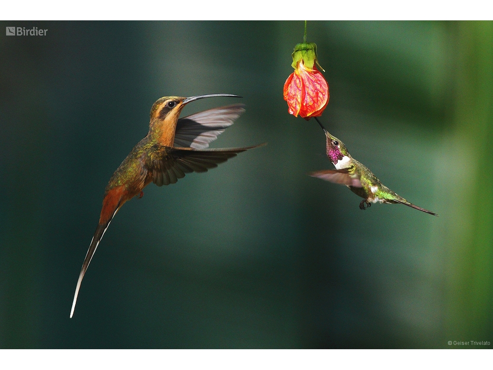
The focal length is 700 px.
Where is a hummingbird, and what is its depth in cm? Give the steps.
Pixel: (164, 157)
Opposite edges: (70, 314), (228, 95)
Span in the image = √((228 - 70)² + (314 - 95)²) = 270 px
Actual span ≈ 15.2 cm
Distance from the camera = focal length × actual span / span in the image = 700 × 15.2 / 270 = 39.4 cm
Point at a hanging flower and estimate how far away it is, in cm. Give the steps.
Pixel: (305, 84)
Opposite edges: (305, 43), (306, 119)
Span in the image = √((306 - 305)² + (119 - 43)²) = 76 px
Actual span ≈ 4.0 cm
Distance from the camera = focal length × actual span / span in the image = 700 × 4.0 / 76 = 36.8 cm
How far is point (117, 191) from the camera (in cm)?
40.6
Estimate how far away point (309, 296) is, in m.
0.496
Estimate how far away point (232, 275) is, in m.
0.499
